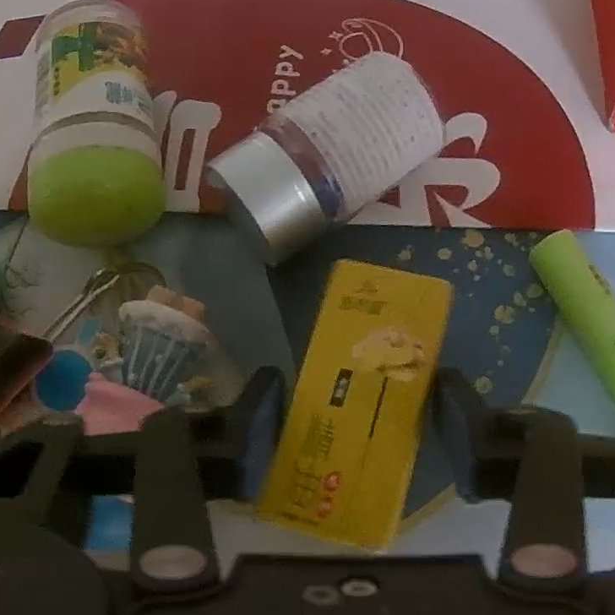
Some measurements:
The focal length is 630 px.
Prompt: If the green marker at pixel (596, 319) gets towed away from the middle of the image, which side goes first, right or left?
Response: right

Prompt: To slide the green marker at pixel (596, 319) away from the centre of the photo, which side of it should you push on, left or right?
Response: left

